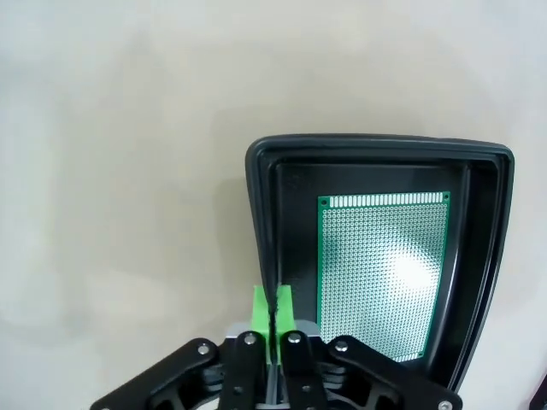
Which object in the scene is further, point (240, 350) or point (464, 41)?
point (464, 41)

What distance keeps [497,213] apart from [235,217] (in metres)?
0.139

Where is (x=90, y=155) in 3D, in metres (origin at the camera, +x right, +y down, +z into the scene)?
(-0.102, -0.030, 0.150)

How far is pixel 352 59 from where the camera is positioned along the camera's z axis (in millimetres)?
143

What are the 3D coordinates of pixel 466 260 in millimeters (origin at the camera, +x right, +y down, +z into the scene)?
(110, 29, 151)

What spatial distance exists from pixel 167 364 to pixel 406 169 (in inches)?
5.35

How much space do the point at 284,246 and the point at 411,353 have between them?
114 mm

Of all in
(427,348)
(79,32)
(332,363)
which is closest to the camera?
(332,363)

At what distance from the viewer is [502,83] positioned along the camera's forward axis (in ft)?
0.476

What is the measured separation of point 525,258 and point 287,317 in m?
0.190

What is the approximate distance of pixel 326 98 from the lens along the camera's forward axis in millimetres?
148

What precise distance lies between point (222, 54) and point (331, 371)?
149mm

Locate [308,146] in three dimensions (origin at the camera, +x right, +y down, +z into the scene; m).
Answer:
(0.014, -0.024, 0.116)

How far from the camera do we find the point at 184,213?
6.26 inches

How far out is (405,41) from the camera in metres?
0.140

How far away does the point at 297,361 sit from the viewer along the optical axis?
0.094 m

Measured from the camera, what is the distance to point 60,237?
0.526ft

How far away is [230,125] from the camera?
150 millimetres

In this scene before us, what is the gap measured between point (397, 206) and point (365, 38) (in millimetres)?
90

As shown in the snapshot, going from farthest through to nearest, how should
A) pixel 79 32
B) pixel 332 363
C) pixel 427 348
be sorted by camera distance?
1. pixel 427 348
2. pixel 79 32
3. pixel 332 363

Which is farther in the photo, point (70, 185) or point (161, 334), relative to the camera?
point (161, 334)

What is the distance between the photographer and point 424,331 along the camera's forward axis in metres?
0.168

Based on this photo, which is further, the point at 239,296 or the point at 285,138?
the point at 239,296
